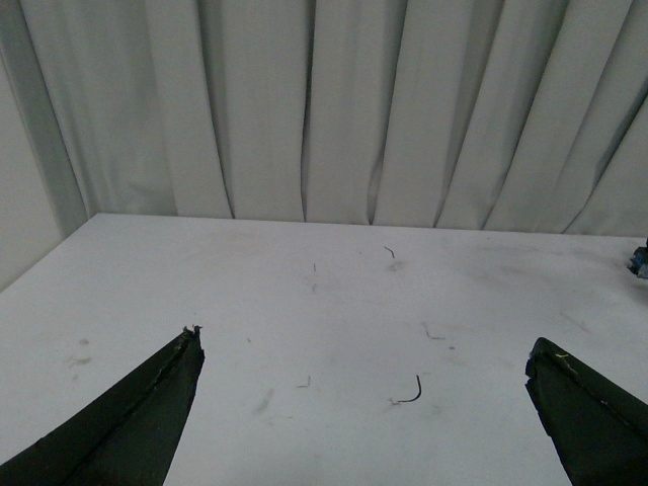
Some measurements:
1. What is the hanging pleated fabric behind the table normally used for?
It is normally used as a curtain to block light or screen off an area.
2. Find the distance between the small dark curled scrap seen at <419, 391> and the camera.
about 40.4 centimeters
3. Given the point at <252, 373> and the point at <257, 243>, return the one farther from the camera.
the point at <257, 243>
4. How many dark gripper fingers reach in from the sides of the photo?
Two gripper fingers
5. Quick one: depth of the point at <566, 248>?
about 66.3 centimeters
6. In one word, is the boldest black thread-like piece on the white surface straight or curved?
Curved
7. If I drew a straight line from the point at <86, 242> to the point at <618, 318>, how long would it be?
about 76.0 centimeters
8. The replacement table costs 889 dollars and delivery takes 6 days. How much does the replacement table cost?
The replacement table costs 889 dollars.
